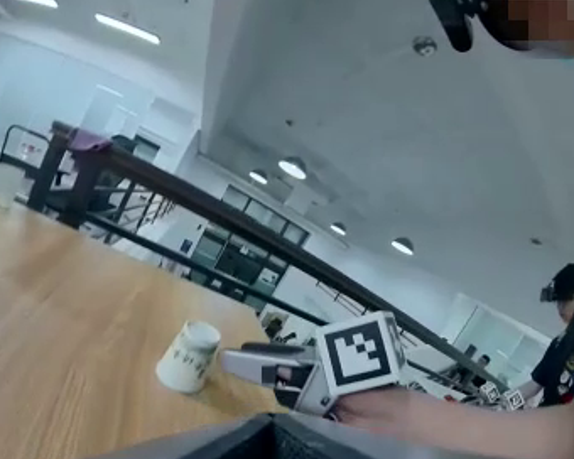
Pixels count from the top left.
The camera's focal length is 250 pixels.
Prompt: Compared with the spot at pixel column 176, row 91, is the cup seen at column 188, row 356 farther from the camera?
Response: no

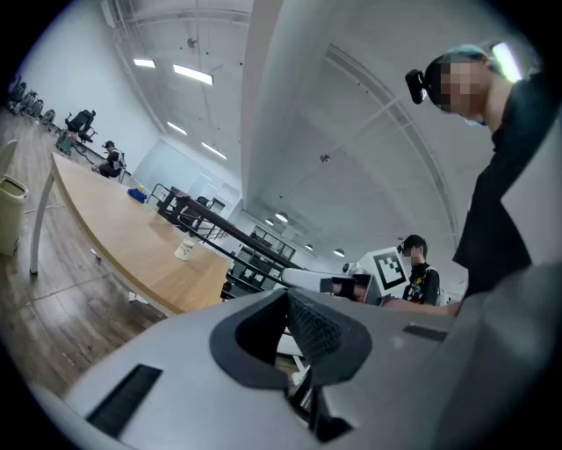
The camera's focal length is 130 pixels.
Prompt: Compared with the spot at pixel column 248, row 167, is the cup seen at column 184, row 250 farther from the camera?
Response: no

